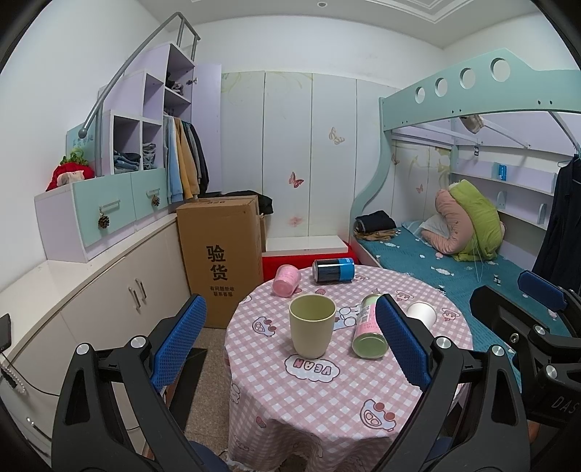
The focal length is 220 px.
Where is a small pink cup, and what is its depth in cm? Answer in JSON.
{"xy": [287, 277], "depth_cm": 55.0}
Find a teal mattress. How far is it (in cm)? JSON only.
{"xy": [406, 254], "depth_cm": 142.1}
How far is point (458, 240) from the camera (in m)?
1.267
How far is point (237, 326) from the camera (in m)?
0.442
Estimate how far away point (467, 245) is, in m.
1.231
